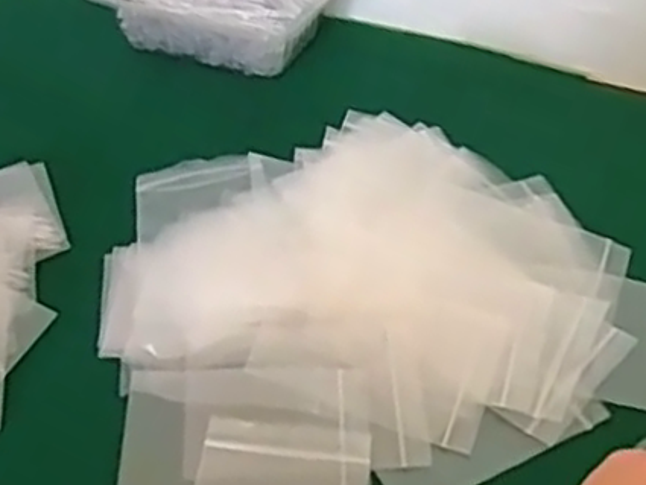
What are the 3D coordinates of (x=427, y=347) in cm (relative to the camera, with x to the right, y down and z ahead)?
(5.4, 5.4, 52.7)

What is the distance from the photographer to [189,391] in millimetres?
517

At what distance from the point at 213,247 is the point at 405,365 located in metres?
0.135

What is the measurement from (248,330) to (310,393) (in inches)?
2.02

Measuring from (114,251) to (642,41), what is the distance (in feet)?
1.291

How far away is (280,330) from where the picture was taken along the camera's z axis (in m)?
0.533

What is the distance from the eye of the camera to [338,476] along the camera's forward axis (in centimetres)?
48.4

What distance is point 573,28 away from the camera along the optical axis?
2.365 feet

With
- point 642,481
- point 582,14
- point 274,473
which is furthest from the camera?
point 582,14

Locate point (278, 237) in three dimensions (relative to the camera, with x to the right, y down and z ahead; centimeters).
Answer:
(-2.6, -0.3, 57.6)

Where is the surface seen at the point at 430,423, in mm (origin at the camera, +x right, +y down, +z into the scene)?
(53, 89, 505)

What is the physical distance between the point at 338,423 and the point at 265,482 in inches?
1.81

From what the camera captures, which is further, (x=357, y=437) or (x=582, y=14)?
(x=582, y=14)

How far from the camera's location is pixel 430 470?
49.2 cm

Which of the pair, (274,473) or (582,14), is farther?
(582,14)

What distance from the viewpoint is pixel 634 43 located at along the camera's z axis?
2.324ft

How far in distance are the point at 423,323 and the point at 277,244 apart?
96mm

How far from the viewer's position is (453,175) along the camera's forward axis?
60.7 cm

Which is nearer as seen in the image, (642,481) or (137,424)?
(642,481)

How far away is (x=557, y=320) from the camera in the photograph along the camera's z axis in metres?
0.539

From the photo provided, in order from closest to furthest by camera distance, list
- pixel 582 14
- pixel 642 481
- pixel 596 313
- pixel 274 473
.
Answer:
pixel 642 481 < pixel 274 473 < pixel 596 313 < pixel 582 14

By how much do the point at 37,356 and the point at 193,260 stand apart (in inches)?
3.98

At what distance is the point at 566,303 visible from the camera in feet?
1.795
